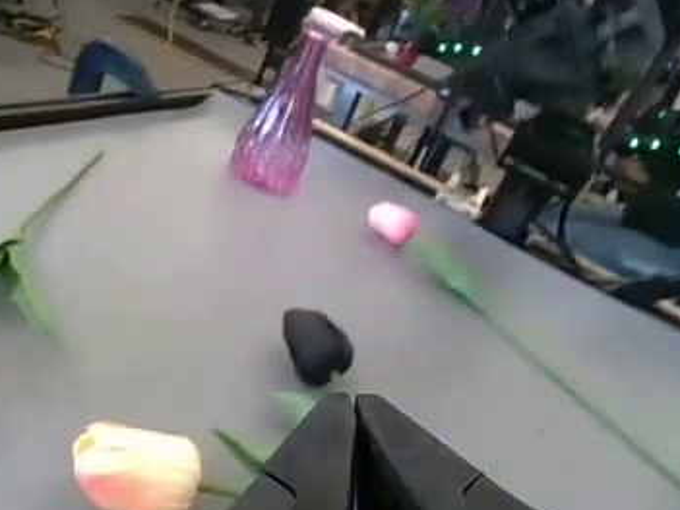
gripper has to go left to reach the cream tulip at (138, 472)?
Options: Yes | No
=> Yes
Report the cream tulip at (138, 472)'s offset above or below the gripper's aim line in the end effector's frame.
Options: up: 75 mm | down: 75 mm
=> down: 75 mm
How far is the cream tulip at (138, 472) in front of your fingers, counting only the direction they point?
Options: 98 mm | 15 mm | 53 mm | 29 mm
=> 98 mm
